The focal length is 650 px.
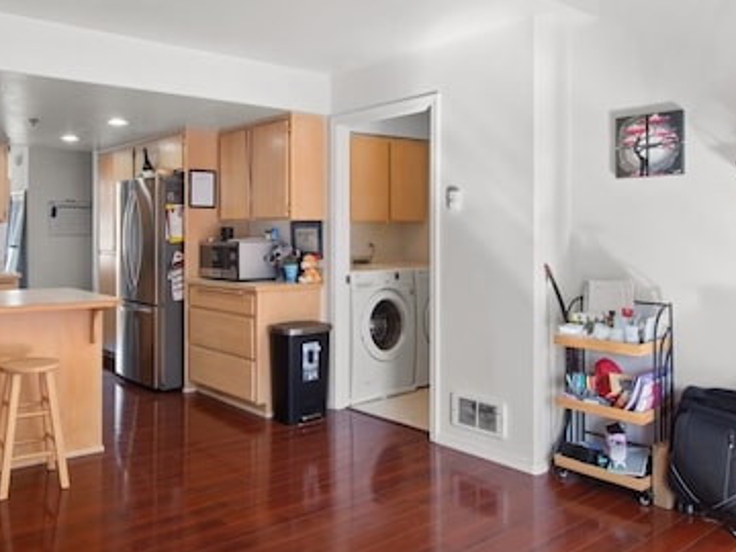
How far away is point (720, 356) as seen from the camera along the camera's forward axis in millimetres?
3315

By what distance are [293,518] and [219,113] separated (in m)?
2.82

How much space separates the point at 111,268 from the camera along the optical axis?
19.0 feet

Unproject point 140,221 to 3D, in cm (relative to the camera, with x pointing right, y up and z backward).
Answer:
(-185, 44, -506)

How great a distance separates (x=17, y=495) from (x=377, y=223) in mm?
3408

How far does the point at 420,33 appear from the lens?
371 centimetres

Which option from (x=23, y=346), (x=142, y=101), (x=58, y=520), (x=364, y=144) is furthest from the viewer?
(x=364, y=144)

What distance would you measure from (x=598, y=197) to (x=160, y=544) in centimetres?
275

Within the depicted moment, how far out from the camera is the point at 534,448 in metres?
3.58

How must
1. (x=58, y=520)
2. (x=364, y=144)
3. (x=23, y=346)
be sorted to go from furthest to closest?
(x=364, y=144)
(x=23, y=346)
(x=58, y=520)

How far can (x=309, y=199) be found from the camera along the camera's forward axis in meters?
4.62

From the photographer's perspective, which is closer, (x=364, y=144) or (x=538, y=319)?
(x=538, y=319)

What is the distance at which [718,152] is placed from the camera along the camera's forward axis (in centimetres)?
324

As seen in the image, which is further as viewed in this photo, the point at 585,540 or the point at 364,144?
the point at 364,144

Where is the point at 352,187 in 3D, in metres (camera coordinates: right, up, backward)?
(-0.13, 0.66, -4.81)

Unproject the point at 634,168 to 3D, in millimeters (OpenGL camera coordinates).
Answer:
(1310, 544, -3502)

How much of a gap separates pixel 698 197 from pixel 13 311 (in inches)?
132

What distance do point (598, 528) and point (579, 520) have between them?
0.29 feet

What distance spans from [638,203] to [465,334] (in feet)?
3.69

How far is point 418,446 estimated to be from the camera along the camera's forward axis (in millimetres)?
3953

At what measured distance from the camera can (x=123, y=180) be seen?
535 cm

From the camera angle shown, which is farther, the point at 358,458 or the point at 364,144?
the point at 364,144

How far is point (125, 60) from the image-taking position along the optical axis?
358 cm
